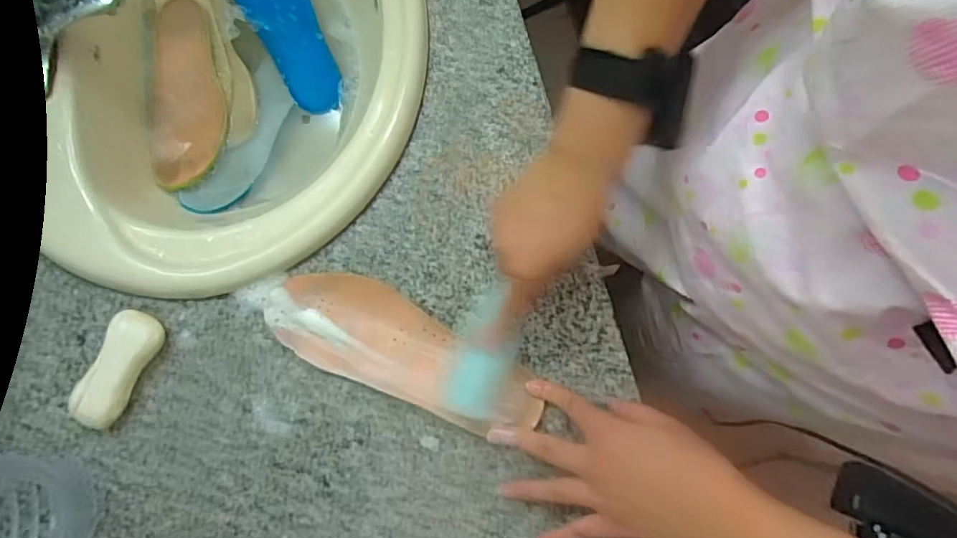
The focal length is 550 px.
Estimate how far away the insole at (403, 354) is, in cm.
45.8
